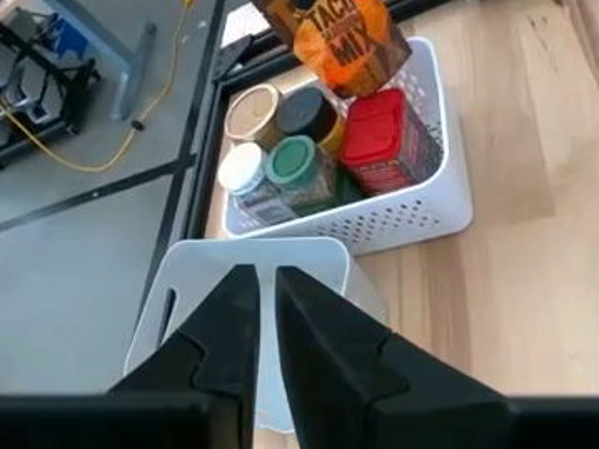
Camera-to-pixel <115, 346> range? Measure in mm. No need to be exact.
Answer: 1918 millimetres
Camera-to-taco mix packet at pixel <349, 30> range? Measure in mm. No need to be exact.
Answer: 390 millimetres
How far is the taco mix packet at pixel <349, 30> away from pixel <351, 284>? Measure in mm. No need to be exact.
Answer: 180 millimetres
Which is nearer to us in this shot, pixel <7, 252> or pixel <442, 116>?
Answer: pixel <442, 116>
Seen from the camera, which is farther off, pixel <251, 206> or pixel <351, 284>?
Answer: pixel <251, 206>
